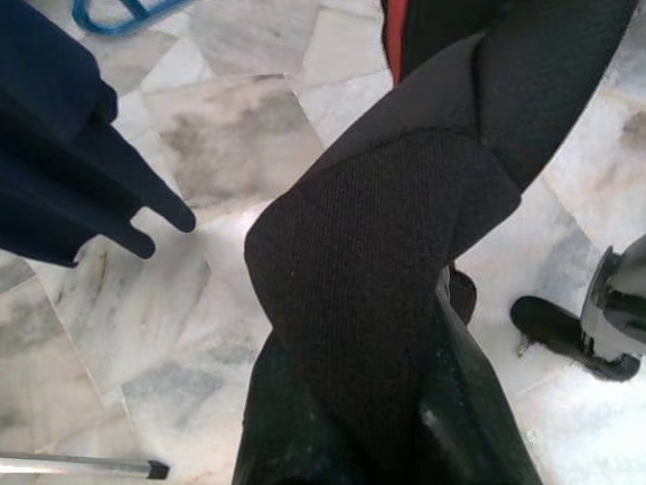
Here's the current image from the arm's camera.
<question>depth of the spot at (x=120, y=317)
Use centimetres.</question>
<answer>87.0 cm.</answer>
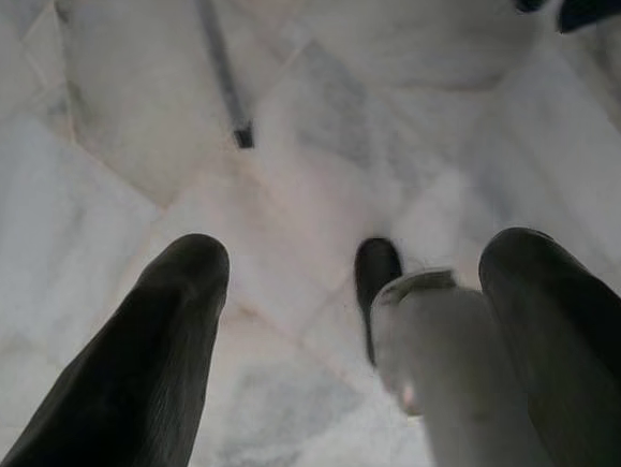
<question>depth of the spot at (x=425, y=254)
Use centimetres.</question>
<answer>61.6 cm.</answer>
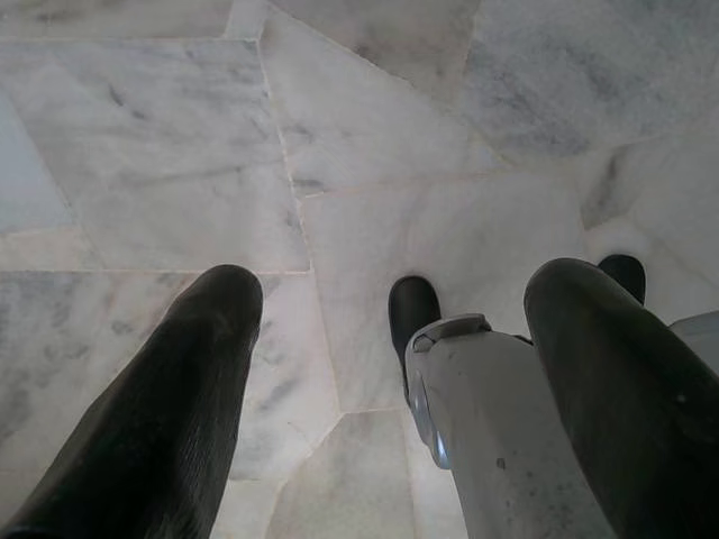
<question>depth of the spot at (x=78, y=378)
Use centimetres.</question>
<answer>66.7 cm.</answer>
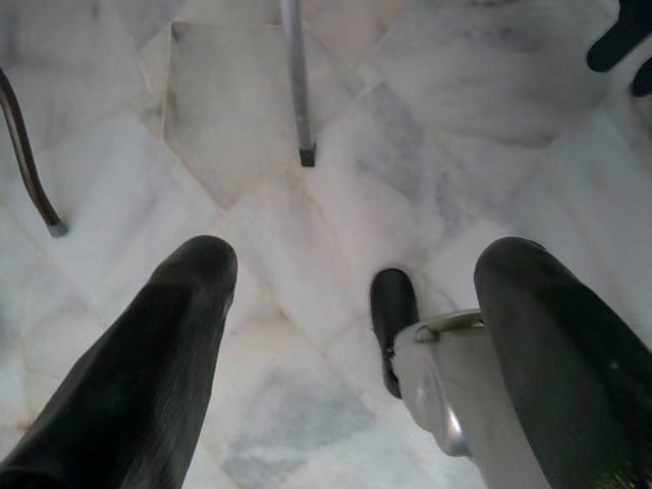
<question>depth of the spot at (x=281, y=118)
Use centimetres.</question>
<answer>65.3 cm.</answer>
